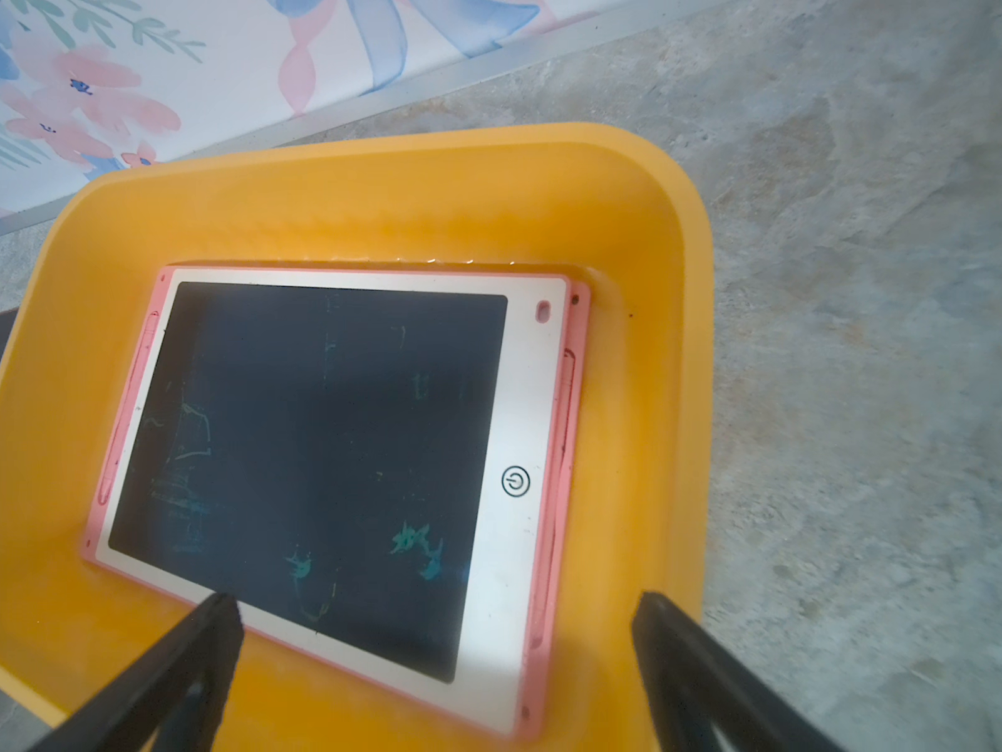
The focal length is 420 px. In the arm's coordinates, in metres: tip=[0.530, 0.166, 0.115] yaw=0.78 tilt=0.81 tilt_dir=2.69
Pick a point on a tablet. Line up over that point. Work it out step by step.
Tablet: at (340, 458)
Where the gripper would land: (520, 566)
Gap right in the image ≈ -0.089 m
Gap up in the image ≈ 0.045 m
Image right, in the arm's axes = (cos(yaw), sin(yaw)) = (cos(0.78), sin(0.78)) = (0.711, 0.703)
Image up, in the arm's axes = (-sin(yaw), cos(yaw)) = (-0.703, 0.711)
Move = gap right × image right + gap up × image up = -0.089 × (0.711, 0.703) + 0.045 × (-0.703, 0.711) = (-0.095, -0.031) m
Target = tip + move = (0.530, 0.166) + (-0.095, -0.031) = (0.435, 0.135) m
Distance to move = √((-0.095)² + (-0.031)²) = 0.100 m
Lined up already (within 0.02 m)? 0.100 ≥ 0.02, so no
